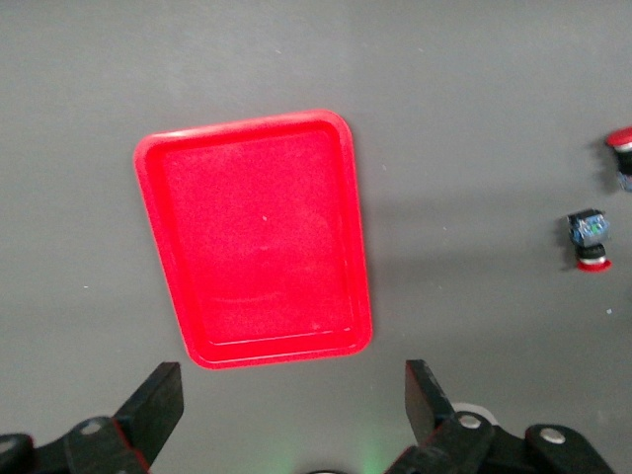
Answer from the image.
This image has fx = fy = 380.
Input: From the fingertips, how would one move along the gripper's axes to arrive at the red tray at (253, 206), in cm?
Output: Travel 7.6cm to the left, 7.7cm up and 34.6cm forward.
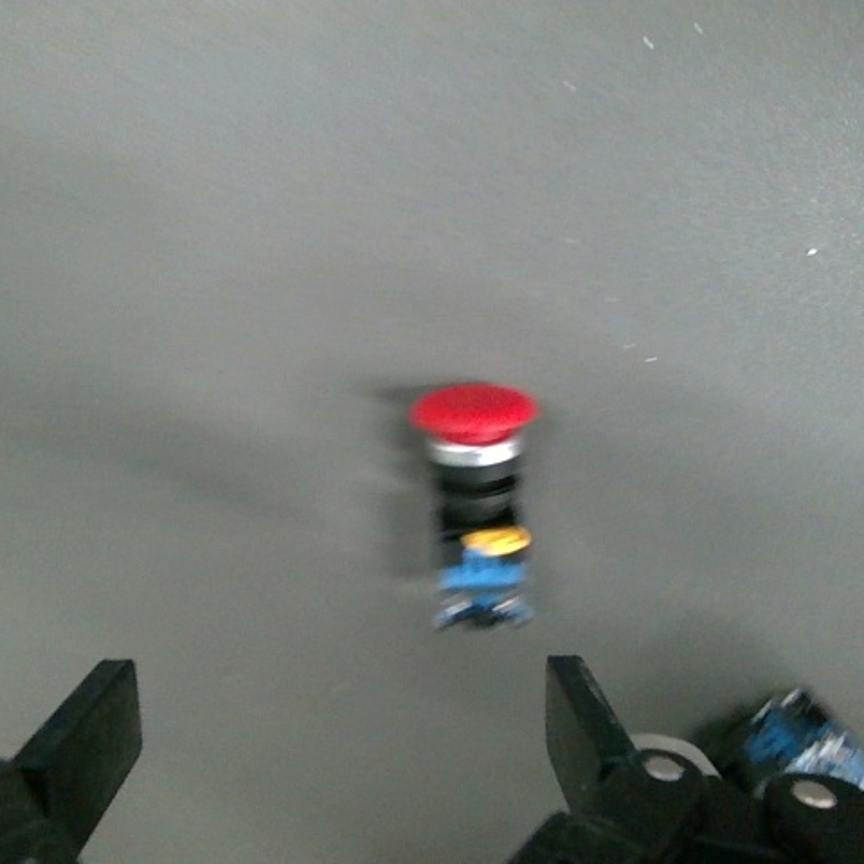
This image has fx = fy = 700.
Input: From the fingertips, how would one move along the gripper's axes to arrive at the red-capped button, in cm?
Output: Travel 3.8cm to the right, 6.5cm up and 6.2cm forward.
